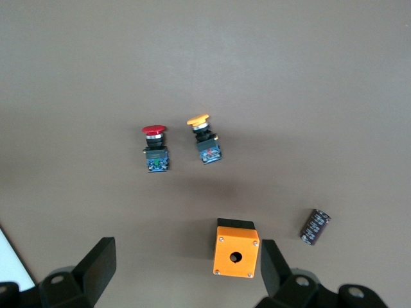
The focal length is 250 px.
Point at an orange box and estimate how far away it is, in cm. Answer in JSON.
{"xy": [236, 257], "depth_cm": 43.6}
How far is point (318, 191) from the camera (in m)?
0.46
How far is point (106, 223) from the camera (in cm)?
48.8
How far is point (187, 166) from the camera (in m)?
0.46
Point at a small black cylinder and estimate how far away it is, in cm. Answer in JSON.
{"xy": [315, 226], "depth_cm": 45.3}
